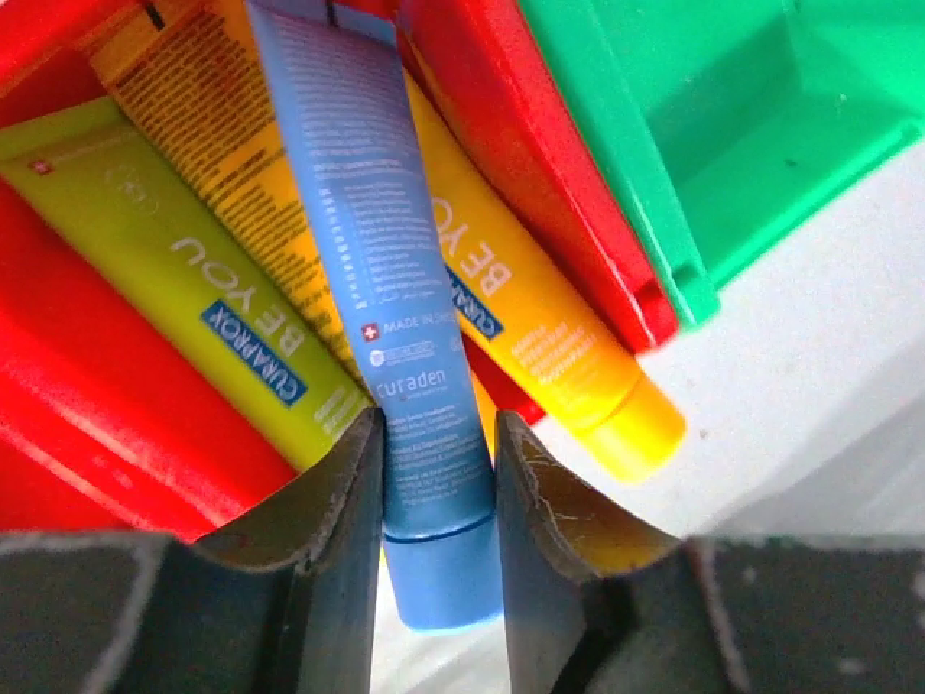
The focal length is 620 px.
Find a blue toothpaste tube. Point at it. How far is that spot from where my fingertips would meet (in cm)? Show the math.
Where the fingertips would meet: pixel (445, 428), depth ≈ 14.9 cm
Blue toothpaste tube: pixel (331, 61), depth ≈ 14.0 cm
Forward = object depth - fingertip depth = 14.0 - 14.9 = -0.9 cm
Right of the fingertips ≈ -2.6 cm
Down from the fingertips ≈ -8.4 cm
Straight-line distance = √(forward² + right² + down²) = √((-0.9)² + (-2.6)² + (-8.4)²) = 8.8 cm
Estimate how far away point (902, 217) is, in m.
0.276
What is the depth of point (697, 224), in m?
0.212
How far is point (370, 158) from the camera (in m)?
0.140
